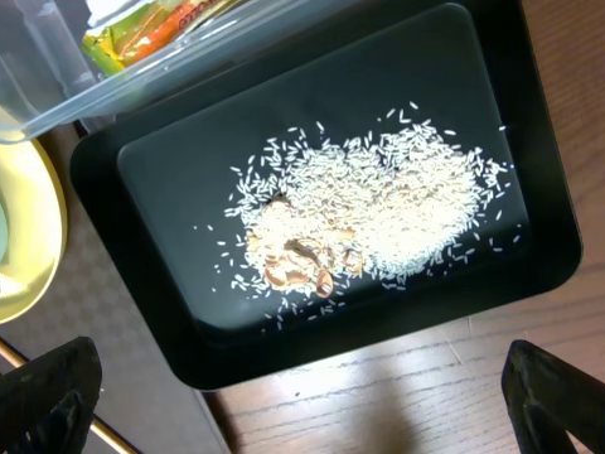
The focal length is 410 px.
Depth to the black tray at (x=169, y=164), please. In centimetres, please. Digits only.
28
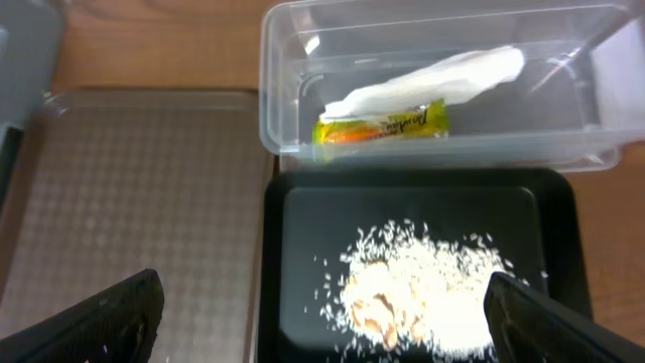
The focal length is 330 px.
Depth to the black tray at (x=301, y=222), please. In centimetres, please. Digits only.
33
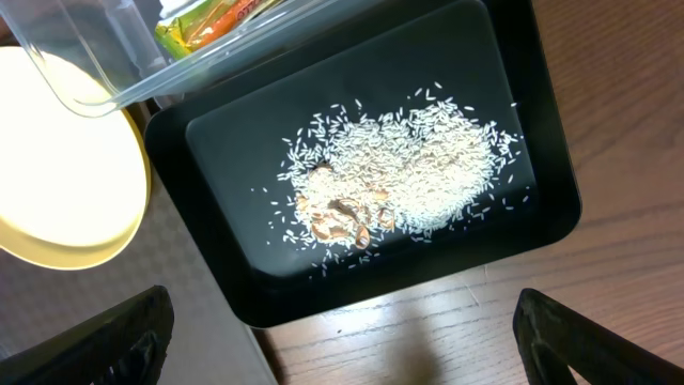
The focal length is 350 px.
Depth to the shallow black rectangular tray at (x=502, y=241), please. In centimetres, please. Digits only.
27
